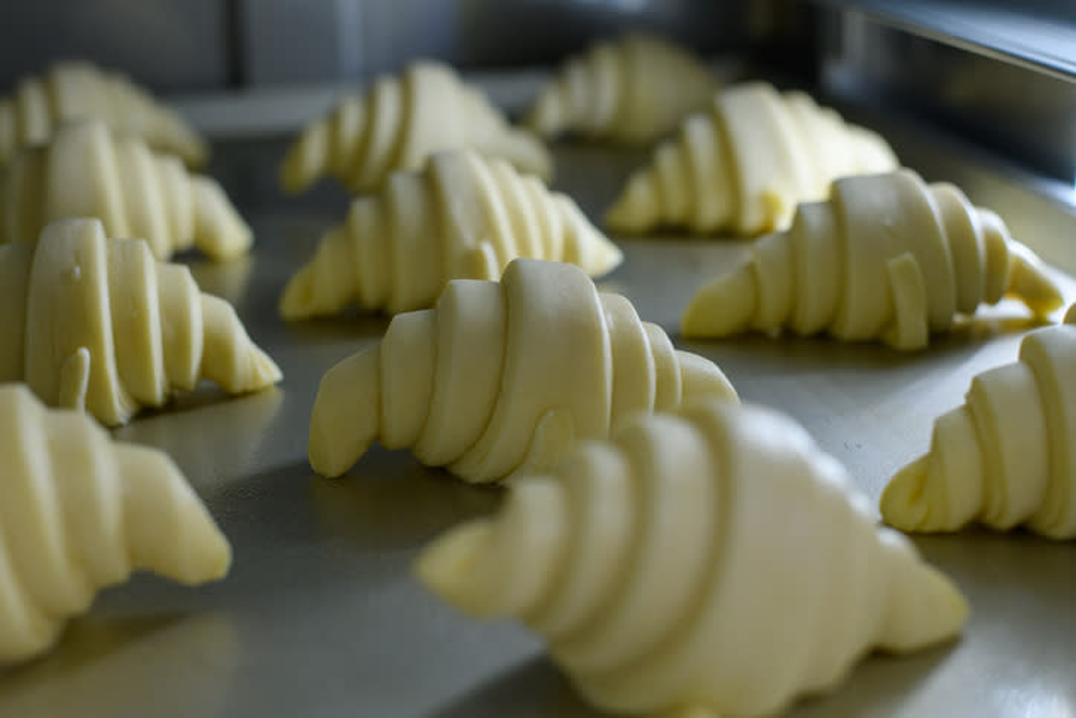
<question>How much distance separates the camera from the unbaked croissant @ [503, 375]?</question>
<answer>The unbaked croissant @ [503, 375] sits about 0.595 m away.</answer>
